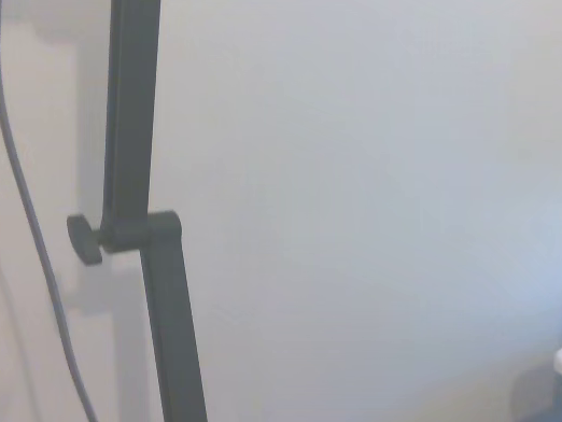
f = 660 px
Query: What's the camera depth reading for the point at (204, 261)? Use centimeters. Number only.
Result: 54.6
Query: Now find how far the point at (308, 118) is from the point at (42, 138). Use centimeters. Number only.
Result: 23.4
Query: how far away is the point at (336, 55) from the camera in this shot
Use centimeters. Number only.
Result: 59.7
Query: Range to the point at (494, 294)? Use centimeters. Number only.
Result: 82.9
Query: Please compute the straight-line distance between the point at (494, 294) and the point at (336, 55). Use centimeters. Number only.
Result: 40.0
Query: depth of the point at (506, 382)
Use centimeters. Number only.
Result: 88.3
